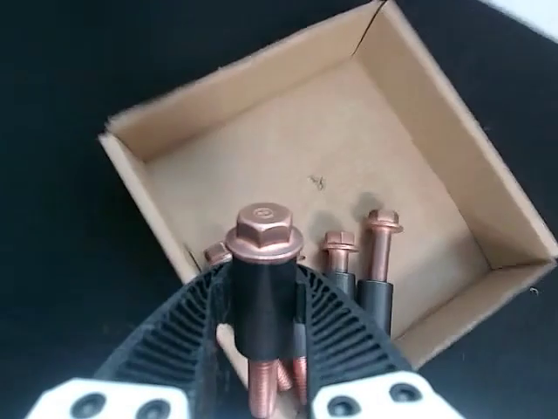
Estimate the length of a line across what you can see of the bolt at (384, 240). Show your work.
True size ≈ 3.4 cm
Endpoints: (382, 210), (387, 272)
Size in pixels = √((387 - 382)² + (272 - 210)²) = 62 px
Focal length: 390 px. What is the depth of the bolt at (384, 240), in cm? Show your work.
Distance = focal length · true size / size in pixels = 390 · 3.4 / 62 = 21.4 cm
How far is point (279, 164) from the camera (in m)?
0.234
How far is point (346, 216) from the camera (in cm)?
23.0
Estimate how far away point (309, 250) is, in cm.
22.3
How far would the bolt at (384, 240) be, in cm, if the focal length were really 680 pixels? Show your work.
Distance = focal length · true size / size in pixels = 680 · 3.4 / 62 = 37.3 cm
